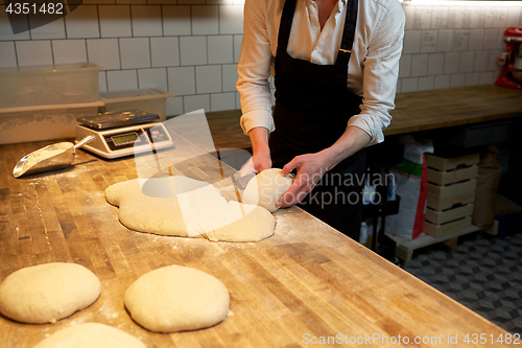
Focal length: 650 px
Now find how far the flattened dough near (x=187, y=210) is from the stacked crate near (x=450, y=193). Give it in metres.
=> 1.73 m.
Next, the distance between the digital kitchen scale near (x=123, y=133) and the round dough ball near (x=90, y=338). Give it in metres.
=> 1.09 m.
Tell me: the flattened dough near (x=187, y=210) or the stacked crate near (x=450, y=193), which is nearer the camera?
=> The flattened dough.
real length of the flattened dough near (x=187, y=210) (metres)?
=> 0.50 m.
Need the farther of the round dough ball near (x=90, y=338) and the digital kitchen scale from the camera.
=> The digital kitchen scale.
